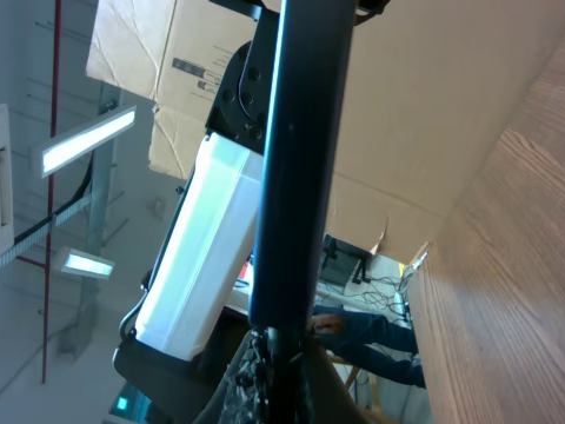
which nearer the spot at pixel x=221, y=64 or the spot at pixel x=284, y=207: the spot at pixel x=284, y=207
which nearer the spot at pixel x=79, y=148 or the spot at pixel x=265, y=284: the spot at pixel x=265, y=284
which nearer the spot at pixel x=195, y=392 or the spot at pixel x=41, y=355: the spot at pixel x=195, y=392
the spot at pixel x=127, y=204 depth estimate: 190.7 in
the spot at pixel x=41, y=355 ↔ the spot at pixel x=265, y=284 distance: 243.2 in
